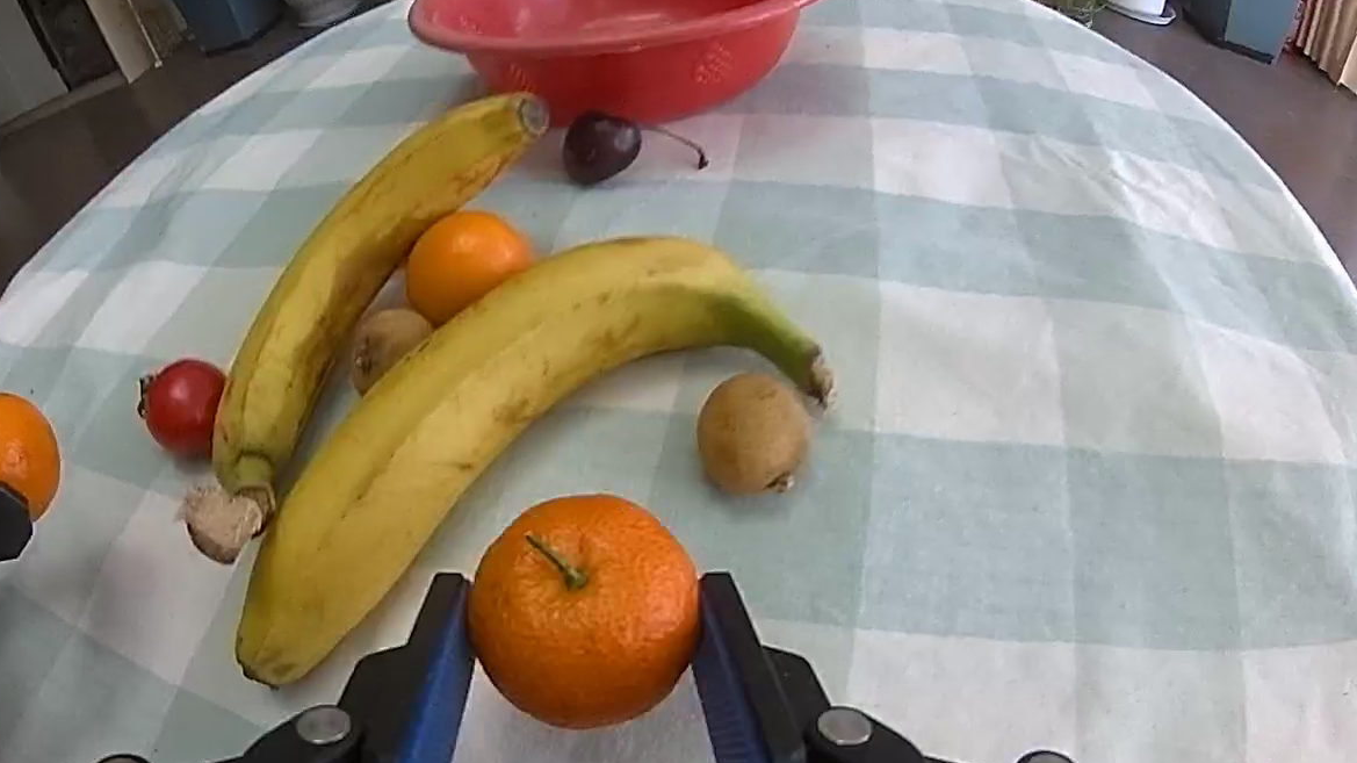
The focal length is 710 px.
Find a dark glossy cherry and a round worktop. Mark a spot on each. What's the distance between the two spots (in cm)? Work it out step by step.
Dark glossy cherry: pixel (604, 150), depth ≈ 23.9 cm
Round worktop: pixel (1101, 328), depth ≈ 16.8 cm
Offset across the image ≈ 16.0 cm
Depth offset = 23.9 - 16.8 = 7.1 cm
Straight-line distance = √(offset across the image² + depth offset²) = √(16.0² + 7.1²) = 17.5 cm
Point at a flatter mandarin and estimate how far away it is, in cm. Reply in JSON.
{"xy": [584, 612], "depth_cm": 9.9}
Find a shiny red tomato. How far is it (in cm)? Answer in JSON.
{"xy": [183, 405], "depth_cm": 18.7}
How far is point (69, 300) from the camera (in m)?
0.29
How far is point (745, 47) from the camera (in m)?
0.23
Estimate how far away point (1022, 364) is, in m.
0.17
